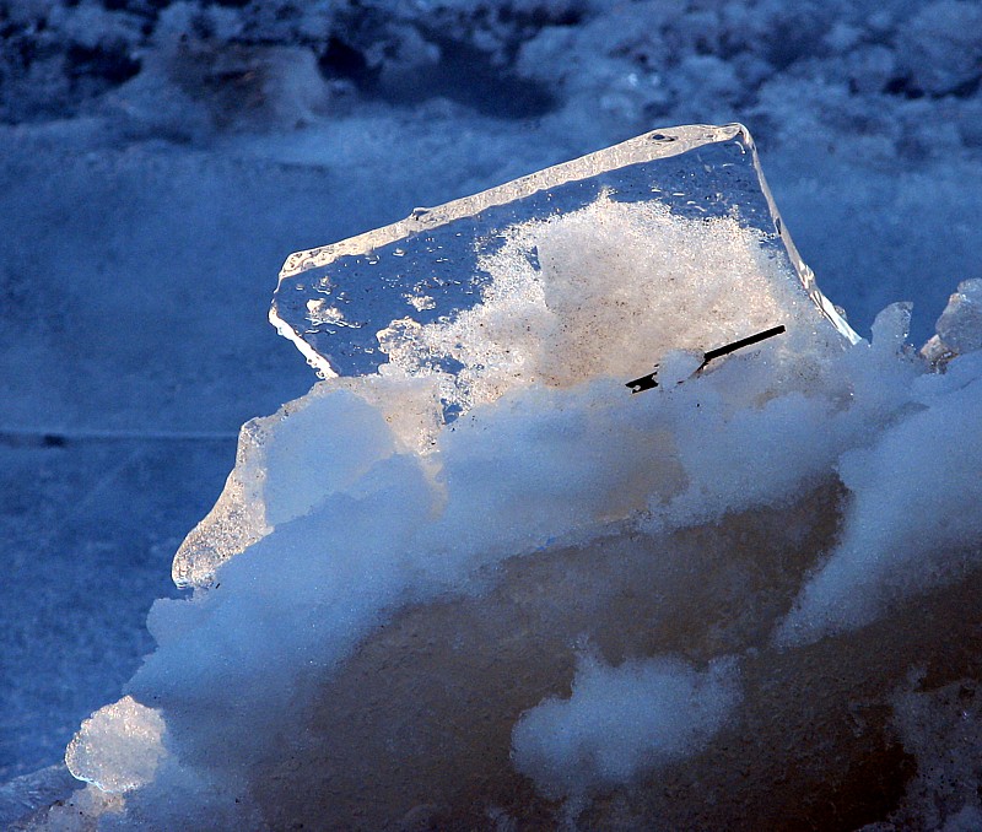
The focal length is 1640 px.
Could you estimate how far the thin dark stick at (708, 357) is from the camera? Report lengths in centimetres. Number only.
Answer:
89.3
Based on this photo, what's the distance between the spot at pixel (433, 169) and the spot at pixel (662, 319)? Report lengths in centimetres. Number only.
Answer:
38.6
How much distance separates the camera from the melting ice chunk at (560, 276)? Report lengths in centimetres. Number only.
Answer:
93.3
How far is the melting ice chunk at (560, 276) from the spot at pixel (732, 485)? Report lengths in centimetres. Number only.
Answer:
17.5
Of the spot at pixel (433, 169) and the spot at pixel (662, 319), which is a longer way from the camera?
Answer:
spot at pixel (433, 169)
i need the depth for the spot at pixel (672, 455)
Report lengths in centimetres. Number only.
Answer:
84.5
